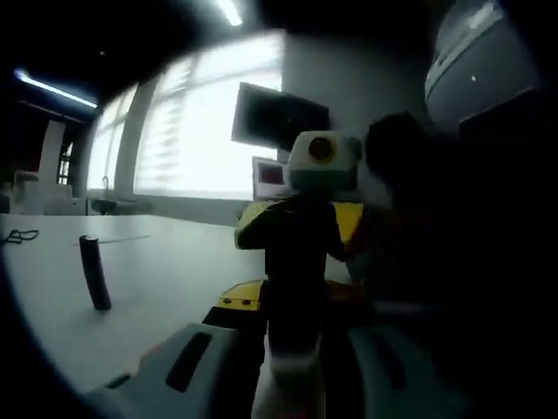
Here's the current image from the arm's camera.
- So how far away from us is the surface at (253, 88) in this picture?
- 90.0 cm
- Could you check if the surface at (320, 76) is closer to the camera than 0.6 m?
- no
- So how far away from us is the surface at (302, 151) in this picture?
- 19.3 cm
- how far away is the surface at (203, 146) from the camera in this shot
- 146.9 cm
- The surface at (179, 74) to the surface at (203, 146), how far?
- 129.4 cm
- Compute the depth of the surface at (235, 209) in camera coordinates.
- 136.9 cm
